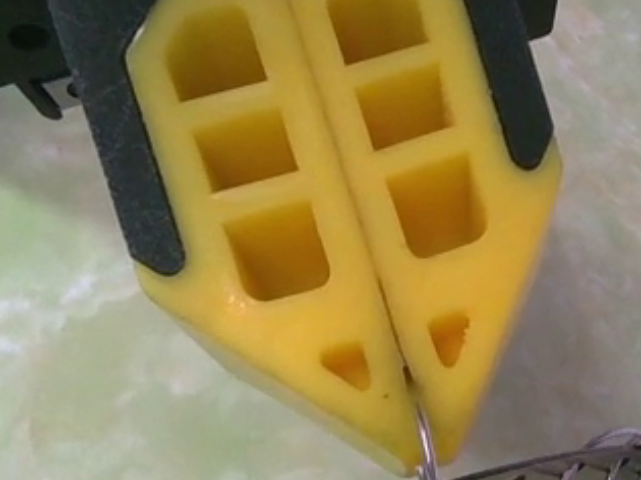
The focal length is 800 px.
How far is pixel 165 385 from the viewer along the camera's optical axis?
0.319 m

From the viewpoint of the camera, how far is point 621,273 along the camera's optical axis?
39.0 centimetres

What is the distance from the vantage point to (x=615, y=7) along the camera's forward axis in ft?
1.830

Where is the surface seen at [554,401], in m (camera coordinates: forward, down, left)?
(0.336, 0.071, -0.102)

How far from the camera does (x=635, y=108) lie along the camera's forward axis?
481 mm

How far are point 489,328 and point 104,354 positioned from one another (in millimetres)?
258

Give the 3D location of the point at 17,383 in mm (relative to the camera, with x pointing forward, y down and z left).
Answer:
(312, 53, 111)

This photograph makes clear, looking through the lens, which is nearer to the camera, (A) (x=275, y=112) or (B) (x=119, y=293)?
(A) (x=275, y=112)

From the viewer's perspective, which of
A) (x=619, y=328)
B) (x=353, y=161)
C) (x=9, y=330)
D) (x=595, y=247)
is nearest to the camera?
(x=353, y=161)

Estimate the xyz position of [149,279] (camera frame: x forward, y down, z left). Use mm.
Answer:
(92, 4, 19)

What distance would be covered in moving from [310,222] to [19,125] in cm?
33.7

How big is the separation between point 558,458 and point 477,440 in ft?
0.110

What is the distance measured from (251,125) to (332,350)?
2.8 cm

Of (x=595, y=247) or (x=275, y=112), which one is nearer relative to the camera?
(x=275, y=112)

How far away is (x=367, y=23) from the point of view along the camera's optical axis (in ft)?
0.320

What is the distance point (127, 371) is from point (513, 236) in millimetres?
255

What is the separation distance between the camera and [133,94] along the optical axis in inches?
3.72

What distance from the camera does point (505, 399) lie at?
334 millimetres

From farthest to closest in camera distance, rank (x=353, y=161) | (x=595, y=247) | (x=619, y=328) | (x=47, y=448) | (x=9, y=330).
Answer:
(x=595, y=247) > (x=619, y=328) > (x=9, y=330) > (x=47, y=448) > (x=353, y=161)

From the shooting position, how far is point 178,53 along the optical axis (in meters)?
0.095

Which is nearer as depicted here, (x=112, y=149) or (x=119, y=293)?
(x=112, y=149)

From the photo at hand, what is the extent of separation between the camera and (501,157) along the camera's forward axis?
0.091 metres
